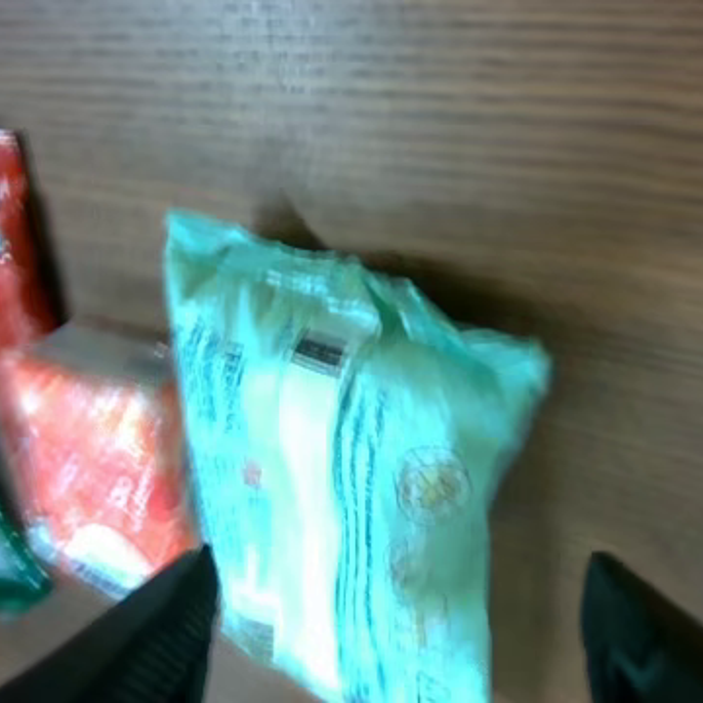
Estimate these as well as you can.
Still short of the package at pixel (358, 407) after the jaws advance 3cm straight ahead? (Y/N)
N.
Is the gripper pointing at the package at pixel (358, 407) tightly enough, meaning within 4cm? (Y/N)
Y.
